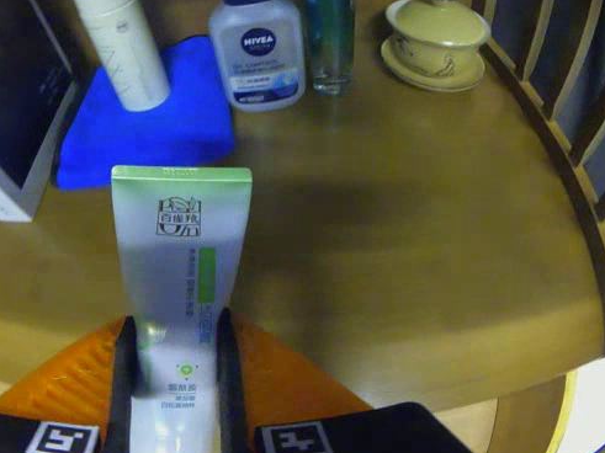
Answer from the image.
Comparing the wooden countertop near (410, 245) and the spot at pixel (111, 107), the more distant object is the spot at pixel (111, 107).
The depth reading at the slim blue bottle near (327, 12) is 9.2 in.
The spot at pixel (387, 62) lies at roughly 12.2 in from the camera.
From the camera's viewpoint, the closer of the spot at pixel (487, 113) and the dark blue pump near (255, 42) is the dark blue pump near (255, 42).
